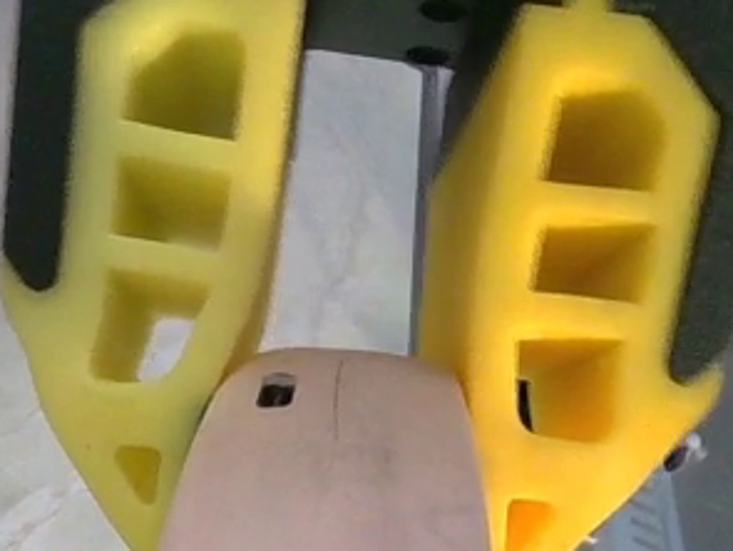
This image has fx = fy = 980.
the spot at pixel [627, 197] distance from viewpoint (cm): 9
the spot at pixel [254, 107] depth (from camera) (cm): 9
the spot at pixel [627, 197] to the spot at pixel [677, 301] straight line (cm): 1
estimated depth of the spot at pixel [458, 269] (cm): 11
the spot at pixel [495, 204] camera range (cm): 9
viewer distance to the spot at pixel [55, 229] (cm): 9
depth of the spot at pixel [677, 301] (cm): 10
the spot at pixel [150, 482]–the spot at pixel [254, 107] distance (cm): 4
